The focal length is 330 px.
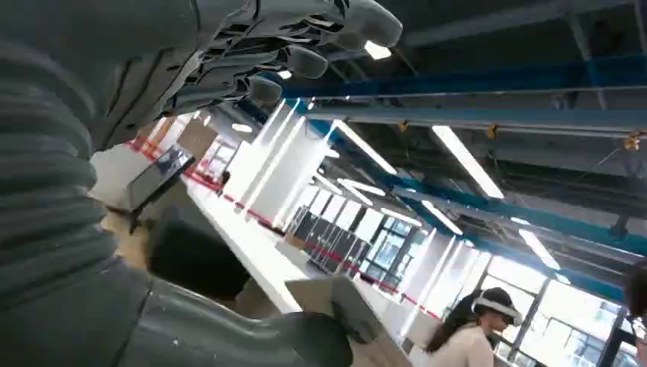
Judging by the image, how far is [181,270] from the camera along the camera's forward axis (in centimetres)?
65.4

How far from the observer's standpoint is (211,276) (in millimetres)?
681

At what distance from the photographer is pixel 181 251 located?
65.0 cm
